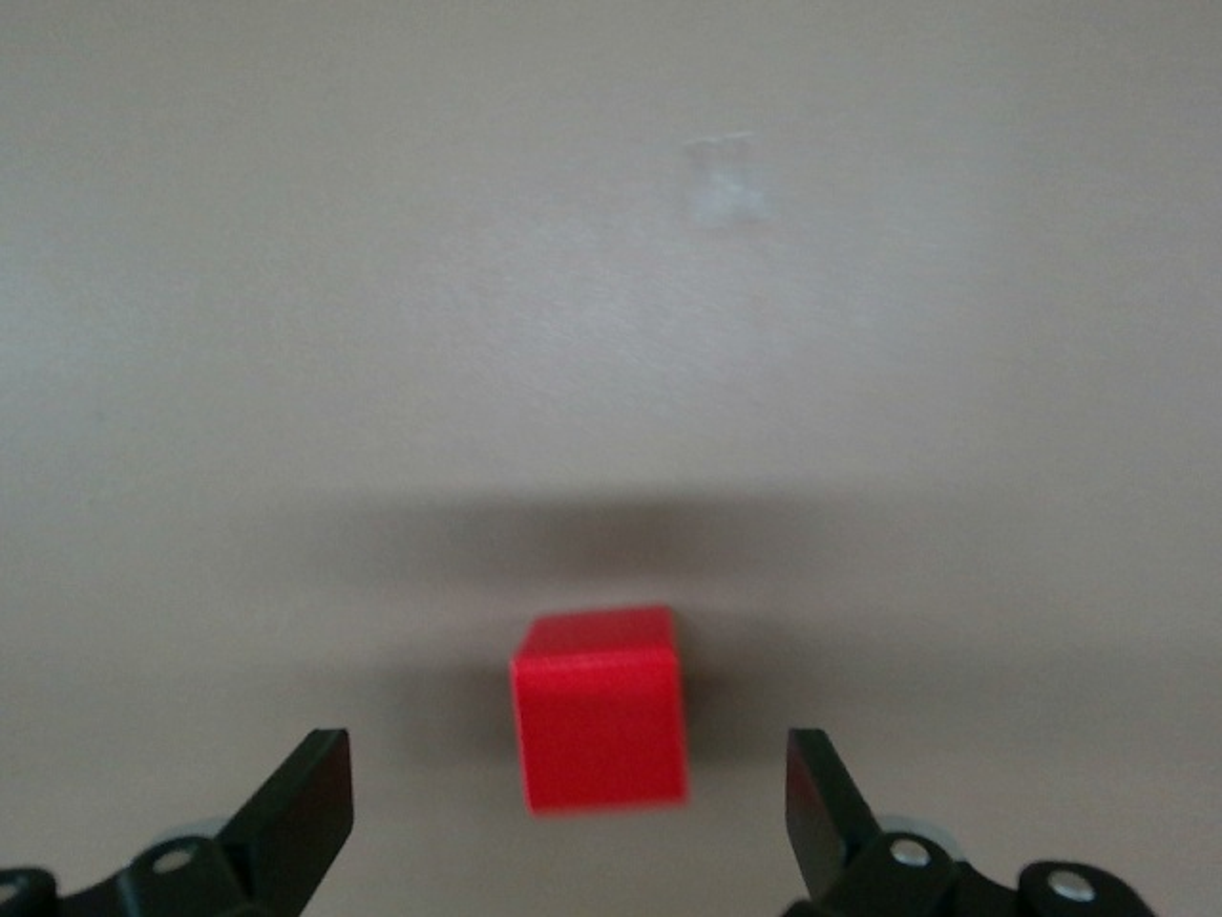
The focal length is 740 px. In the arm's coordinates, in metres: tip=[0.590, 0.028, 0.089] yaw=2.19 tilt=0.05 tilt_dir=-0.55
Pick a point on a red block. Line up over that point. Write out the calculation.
Red block: pixel (596, 673)
Where the gripper would land: (588, 665)
Error right in the picture ~ 0.002 m
Error up in the picture ~ -0.003 m
Picture right, in the arm's axes = (cos(yaw), sin(yaw)) = (cos(2.19), sin(2.19)) = (-0.580, 0.814)
Picture up, in the arm's axes = (-sin(yaw), cos(yaw)) = (-0.814, -0.580)
Move = error right * picture right + error up * picture up = 0.002 * (-0.580, 0.814) + (-0.003) * (-0.814, -0.580) = (0.001, 0.003) m
Target = tip + move = (0.590, 0.028) + (0.001, 0.003) = (0.591, 0.031) m
Distance to move = sqrt(0.001**2 + 0.003**2) = 0.003 m
Lined up before moving (within 0.02 m)? 0.003 < 0.02, so yes
